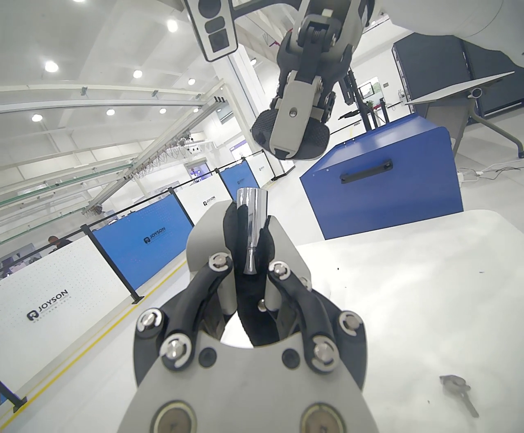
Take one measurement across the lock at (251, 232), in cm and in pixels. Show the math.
Physical span ≈ 5.1 cm
Endpoints: (251, 187), (251, 274)
Span in pixels = 274 - 187 = 87 px
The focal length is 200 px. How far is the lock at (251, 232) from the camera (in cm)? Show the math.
Distance = focal length * physical span / span in pixels = 200 * 5.1 / 87 = 11.7 cm
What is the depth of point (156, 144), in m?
6.197
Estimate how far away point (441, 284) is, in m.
0.327
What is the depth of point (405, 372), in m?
0.240
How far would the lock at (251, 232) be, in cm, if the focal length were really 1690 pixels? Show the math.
Distance = focal length * physical span / span in pixels = 1690 * 5.1 / 87 = 99.1 cm
